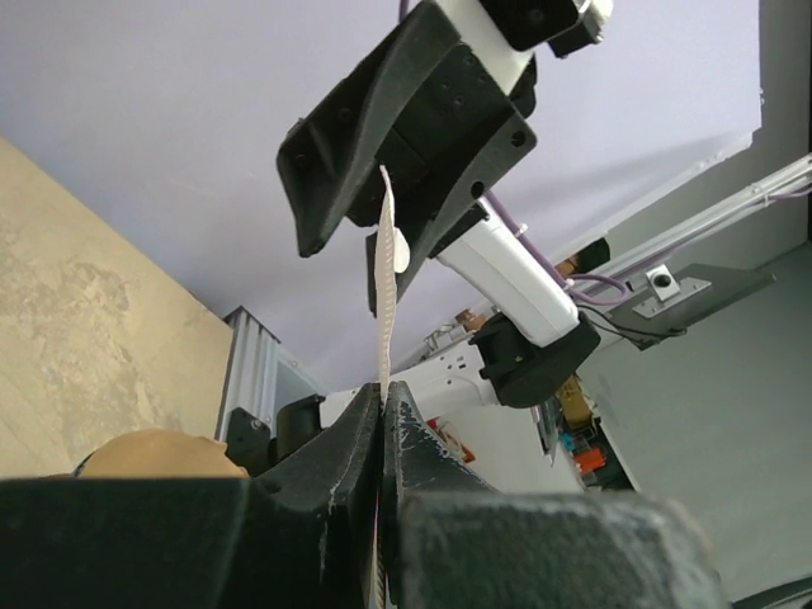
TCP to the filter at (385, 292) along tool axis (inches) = 0.6
